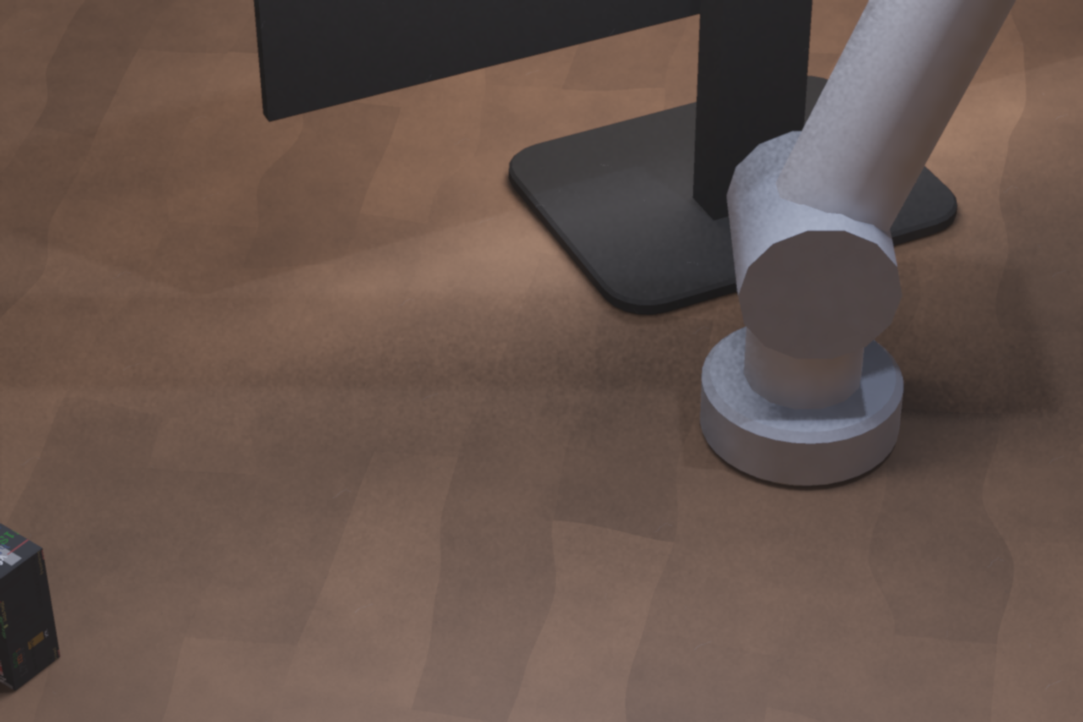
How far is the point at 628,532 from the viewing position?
127.2cm

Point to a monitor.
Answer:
[608,177]

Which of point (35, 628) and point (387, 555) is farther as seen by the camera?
point (387, 555)

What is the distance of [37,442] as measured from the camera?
4.354 ft

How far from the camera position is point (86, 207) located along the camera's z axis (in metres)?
1.492

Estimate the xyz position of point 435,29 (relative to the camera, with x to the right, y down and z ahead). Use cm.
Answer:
(-5.4, -17.0, 133.7)

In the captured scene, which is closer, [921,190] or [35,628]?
[35,628]

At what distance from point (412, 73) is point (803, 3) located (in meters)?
0.218

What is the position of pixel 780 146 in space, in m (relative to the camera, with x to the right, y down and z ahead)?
(0.116, -0.104, 1.268)

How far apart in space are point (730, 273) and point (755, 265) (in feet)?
0.662

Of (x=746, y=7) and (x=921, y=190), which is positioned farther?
(x=921, y=190)

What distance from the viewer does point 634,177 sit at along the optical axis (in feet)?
4.905

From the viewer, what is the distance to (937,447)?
1321 mm

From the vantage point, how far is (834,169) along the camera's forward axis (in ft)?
3.965

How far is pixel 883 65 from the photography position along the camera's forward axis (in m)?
1.176

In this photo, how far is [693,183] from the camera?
1.473 m

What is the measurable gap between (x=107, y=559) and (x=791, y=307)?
349 millimetres

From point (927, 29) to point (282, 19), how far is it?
1.080 feet
